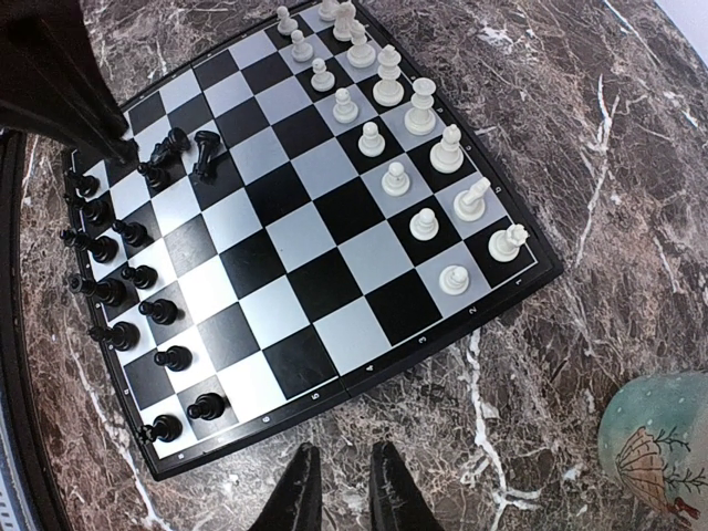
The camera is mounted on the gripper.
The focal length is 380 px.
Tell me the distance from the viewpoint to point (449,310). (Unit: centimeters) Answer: About 19.8 cm.
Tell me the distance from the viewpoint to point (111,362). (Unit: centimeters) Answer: About 21.4 cm.
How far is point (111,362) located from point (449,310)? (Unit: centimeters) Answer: About 21.6 cm.
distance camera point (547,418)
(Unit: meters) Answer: About 0.193 m.
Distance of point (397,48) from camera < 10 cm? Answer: No.
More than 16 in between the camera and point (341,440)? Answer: No.
